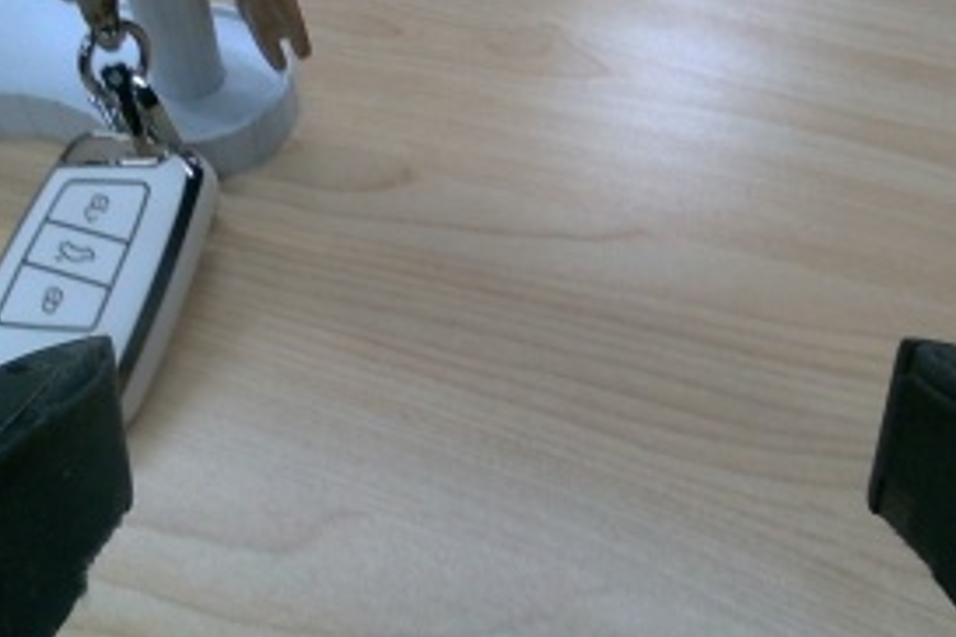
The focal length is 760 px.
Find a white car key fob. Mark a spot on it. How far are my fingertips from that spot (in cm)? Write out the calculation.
Where the fingertips would meet: at (496, 362), depth ≈ 11.2 cm
White car key fob: at (96, 271), depth ≈ 16.0 cm
Ahead = object depth − fingertip depth = 16.0 − 11.2 = 4.8 cm
Right of the fingertips ≈ -8.0 cm
Down from the fingertips ≈ -1.6 cm
Distance = √(ahead² + right² + down²) = √(4.8² + (-8.0)² + (-1.6)²) = 9.5 cm
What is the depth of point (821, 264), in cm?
20.3
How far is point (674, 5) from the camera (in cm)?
25.9
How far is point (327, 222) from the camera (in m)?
0.203
